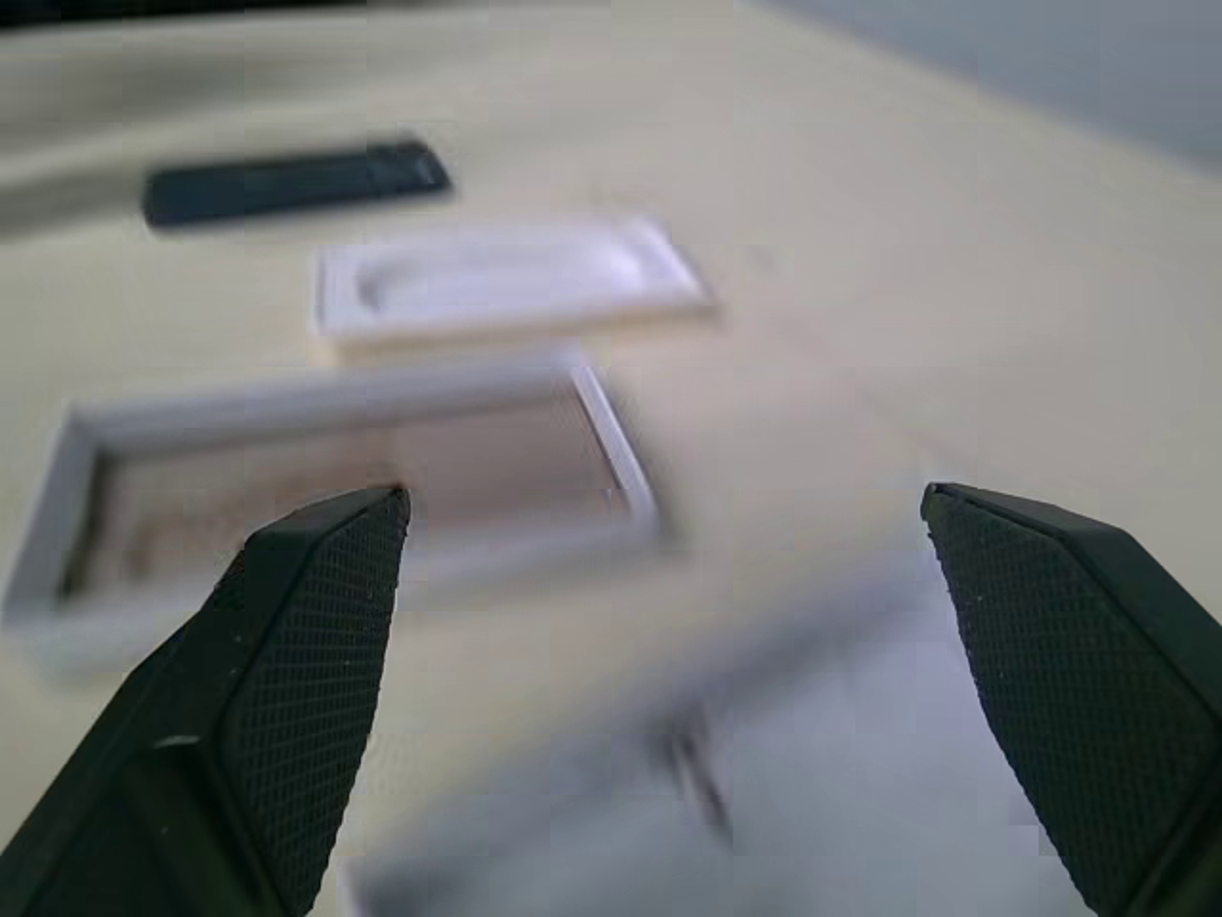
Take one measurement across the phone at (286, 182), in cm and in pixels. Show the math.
Real span ≈ 16.3 cm
Opposite edges: (144, 200), (440, 163)
Span in the image = √((440 − 144)² + (200 − 163)²) = 298 px
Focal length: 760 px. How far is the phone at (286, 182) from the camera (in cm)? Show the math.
Depth = focal length × real span / span in the image = 760 × 16.3 / 298 = 41.6 cm
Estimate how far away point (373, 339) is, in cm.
31.6
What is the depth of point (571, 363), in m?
0.305
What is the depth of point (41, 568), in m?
0.214
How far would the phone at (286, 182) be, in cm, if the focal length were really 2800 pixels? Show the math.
Depth = focal length × real span / span in the image = 2800 × 16.3 / 298 = 153.2 cm
